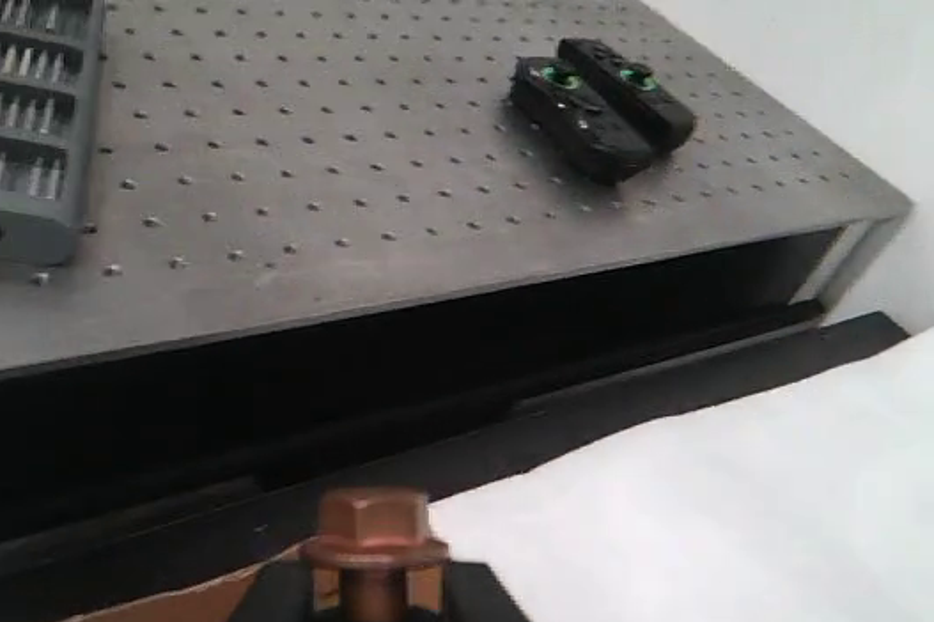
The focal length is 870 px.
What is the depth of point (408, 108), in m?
0.442
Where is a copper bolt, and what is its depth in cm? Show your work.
Location: (373, 536)
Opposite edges: (340, 489), (407, 589)
Apparent size = sqrt((407 - 340)**2 + (589 - 489)**2) = 120 px
True size ~ 1.5 cm
Distance = focal length * true size / apparent size = 870 * 1.5 / 120 = 10.9 cm
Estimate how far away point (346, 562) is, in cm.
10.6
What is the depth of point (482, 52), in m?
0.510
